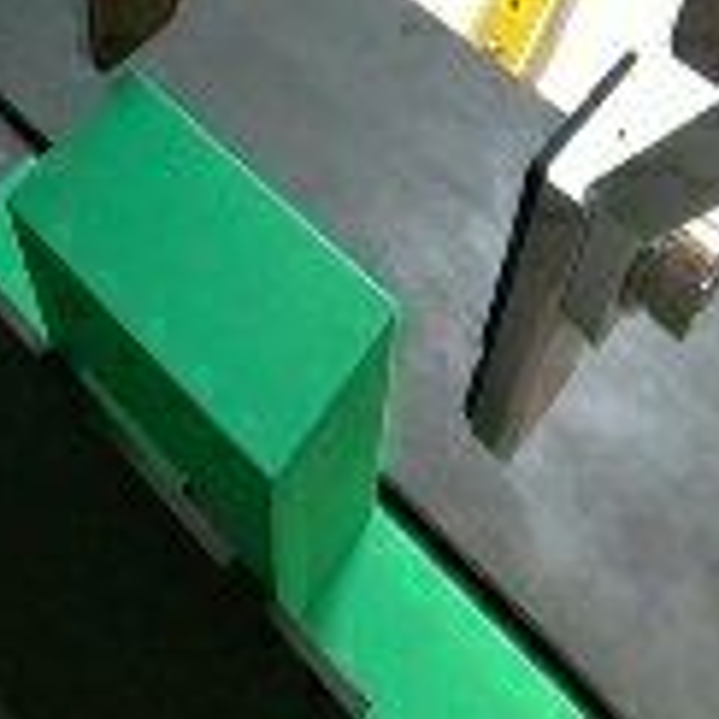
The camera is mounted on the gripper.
From this vantage point, how far off is point (291,103)? Measure in centimeters. Leave out the unit.
48.1
Is point (209,391) or point (32,144) the nearer one?
point (209,391)
Say which is nearer to the lens: point (85,645) or point (344,150).
point (85,645)
Now determine: point (615,639) or point (285,285), which is farther from the camera?
point (615,639)
Quick check: how far is point (285,285) from point (615,639)? Measure in centimeters. Leave out the unit.
27.0
What's the length of the vector from point (85,645) to point (32,144)? Measure in centimeters. Leave out the unit.
34.6
what's the real distance point (209,391) to point (291,103)
Measure in centimeters. Leave out the unit.
35.9
